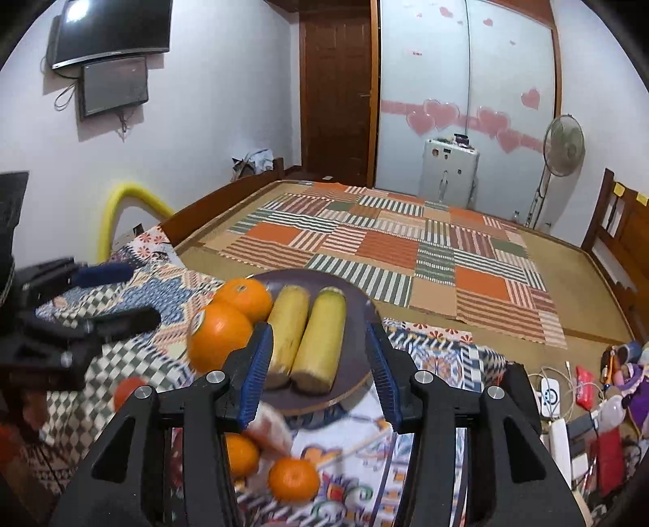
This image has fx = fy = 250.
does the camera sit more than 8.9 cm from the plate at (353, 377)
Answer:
yes
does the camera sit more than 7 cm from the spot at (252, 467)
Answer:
yes
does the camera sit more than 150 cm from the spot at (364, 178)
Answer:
yes
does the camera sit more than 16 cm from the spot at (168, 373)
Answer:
yes
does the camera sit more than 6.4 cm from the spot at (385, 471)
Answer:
yes
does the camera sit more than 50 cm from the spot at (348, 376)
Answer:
no
